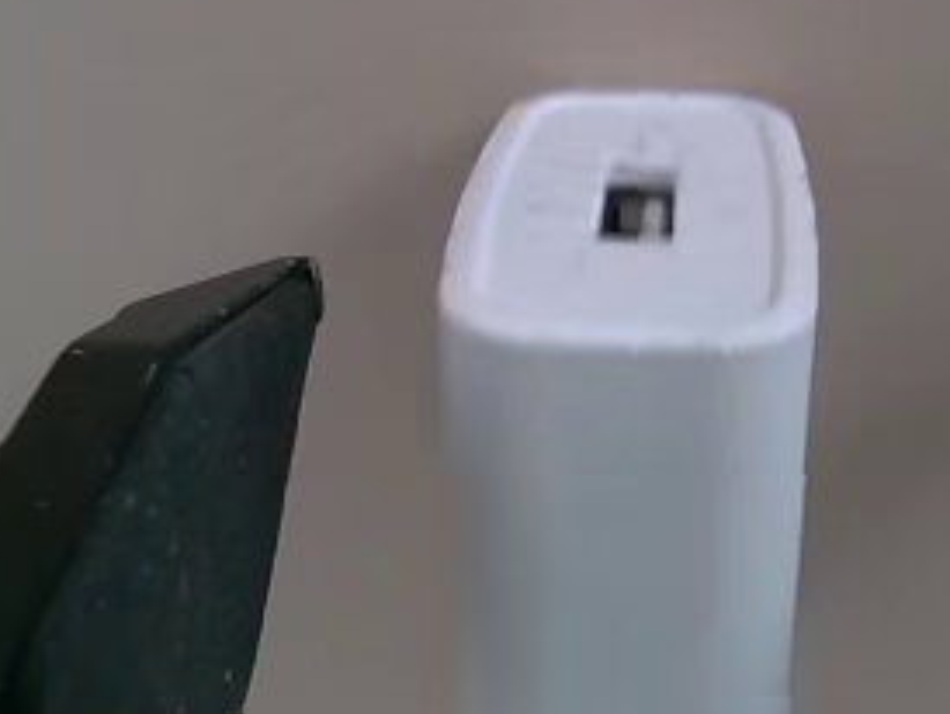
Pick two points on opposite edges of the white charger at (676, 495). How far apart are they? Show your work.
Actual size ~ 2.3 cm
Opposite edges: (462, 495), (802, 495)
Size in the image = 802 - 462 = 340 px
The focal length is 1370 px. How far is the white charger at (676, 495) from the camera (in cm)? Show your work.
Distance from the camera = focal length * actual size / size in the image = 1370 * 2.3 / 340 = 9.3 cm
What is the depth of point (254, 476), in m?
0.089
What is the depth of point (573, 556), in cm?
9.1
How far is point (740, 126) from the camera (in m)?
0.114
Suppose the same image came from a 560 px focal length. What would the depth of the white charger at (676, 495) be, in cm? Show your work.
Distance from the camera = focal length * actual size / size in the image = 560 * 2.3 / 340 = 3.8 cm
